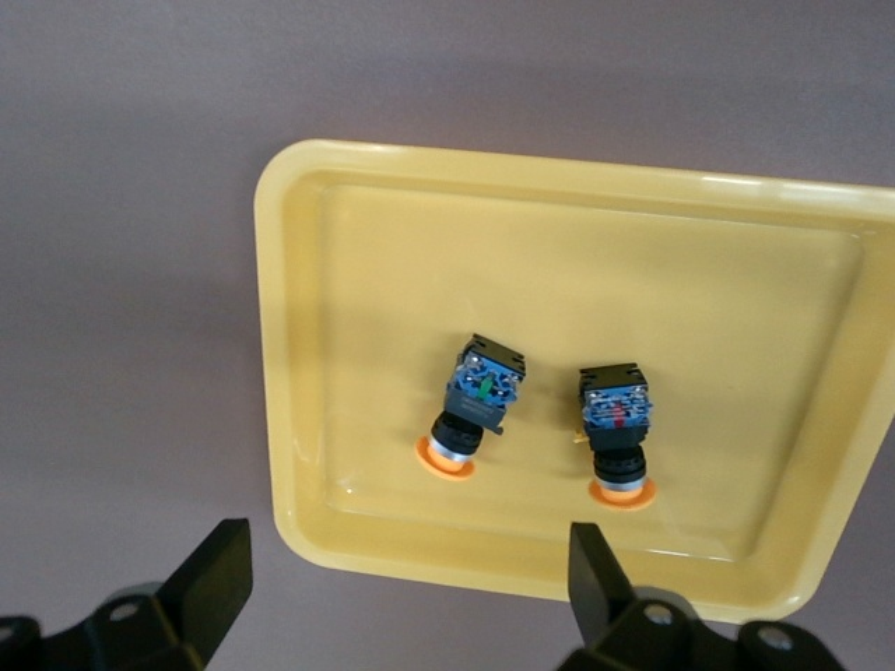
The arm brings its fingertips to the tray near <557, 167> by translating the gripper 6.0 centimetres right, 12.7 centimetres up and 9.9 centimetres forward.
